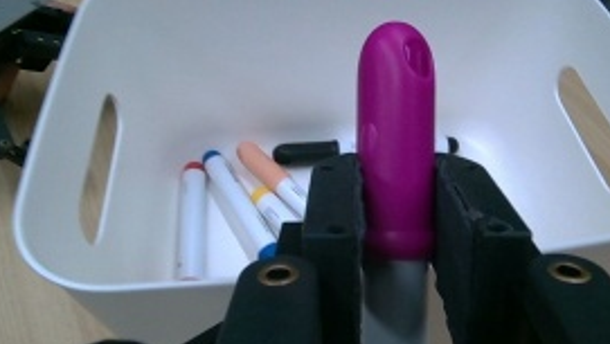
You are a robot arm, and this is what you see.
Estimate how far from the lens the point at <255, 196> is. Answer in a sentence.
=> I'd say 33.8 centimetres.
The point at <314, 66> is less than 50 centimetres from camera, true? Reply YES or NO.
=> YES
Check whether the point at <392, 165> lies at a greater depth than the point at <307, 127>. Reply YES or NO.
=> NO
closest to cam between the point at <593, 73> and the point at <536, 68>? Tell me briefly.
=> Closer: the point at <593, 73>
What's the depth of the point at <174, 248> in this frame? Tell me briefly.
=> 31.4 centimetres.
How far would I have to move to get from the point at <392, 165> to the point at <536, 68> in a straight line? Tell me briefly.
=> approx 24.0 centimetres
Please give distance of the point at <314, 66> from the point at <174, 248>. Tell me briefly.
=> Approximately 14.4 centimetres.
